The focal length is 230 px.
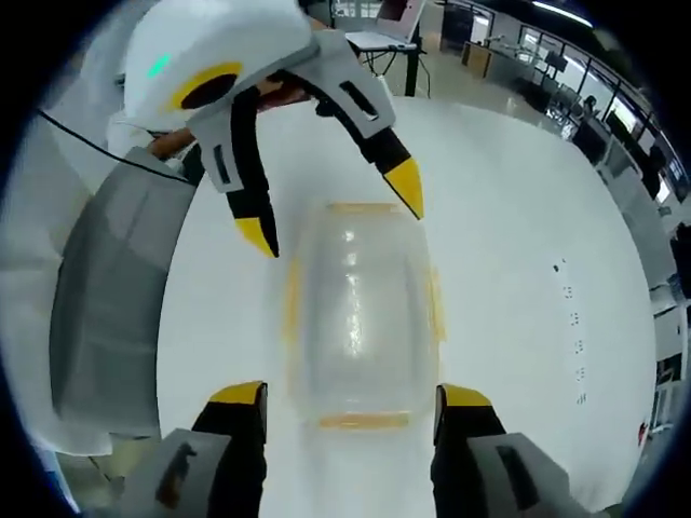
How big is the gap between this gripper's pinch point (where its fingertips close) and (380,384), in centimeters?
9.6

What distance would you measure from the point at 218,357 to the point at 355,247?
0.21 m

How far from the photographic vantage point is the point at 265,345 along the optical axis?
227 millimetres

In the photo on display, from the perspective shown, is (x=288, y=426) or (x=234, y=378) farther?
(x=234, y=378)

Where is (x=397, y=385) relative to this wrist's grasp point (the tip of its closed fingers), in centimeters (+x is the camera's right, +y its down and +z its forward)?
(4.0, 5.4, 7.6)

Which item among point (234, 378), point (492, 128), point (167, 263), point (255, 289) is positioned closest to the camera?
point (234, 378)

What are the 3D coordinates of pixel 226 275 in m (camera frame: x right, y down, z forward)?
(-0.154, 0.000, 0.263)

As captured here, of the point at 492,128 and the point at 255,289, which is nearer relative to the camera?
the point at 255,289

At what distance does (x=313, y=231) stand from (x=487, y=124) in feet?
1.67

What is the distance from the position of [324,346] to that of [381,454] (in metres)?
0.13

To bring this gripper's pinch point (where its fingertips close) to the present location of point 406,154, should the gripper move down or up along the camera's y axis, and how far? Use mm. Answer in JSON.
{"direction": "up", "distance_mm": 123}

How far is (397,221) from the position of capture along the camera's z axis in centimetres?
27.7

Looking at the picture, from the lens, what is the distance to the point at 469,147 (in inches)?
13.42

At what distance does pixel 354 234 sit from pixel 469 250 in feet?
0.48

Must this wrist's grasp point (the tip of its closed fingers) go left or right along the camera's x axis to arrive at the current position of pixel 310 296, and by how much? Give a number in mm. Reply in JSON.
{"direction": "left", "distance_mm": 51}

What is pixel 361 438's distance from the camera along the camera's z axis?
184 millimetres

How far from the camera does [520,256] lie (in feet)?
0.82

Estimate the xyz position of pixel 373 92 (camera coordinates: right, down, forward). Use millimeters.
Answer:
(13, -91, 85)

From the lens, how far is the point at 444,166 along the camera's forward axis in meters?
0.32

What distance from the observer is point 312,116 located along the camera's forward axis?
406 millimetres

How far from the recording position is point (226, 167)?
0.12 metres

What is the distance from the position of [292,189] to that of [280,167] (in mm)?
64

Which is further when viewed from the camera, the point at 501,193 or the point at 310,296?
the point at 501,193

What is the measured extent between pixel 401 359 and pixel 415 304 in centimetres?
6.0

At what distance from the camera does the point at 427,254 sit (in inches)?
10.14

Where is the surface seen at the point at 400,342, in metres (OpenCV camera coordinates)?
(0.054, 0.068, 0.221)

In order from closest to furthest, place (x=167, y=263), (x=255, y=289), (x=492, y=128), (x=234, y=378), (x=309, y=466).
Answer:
(x=309, y=466) < (x=234, y=378) < (x=255, y=289) < (x=167, y=263) < (x=492, y=128)
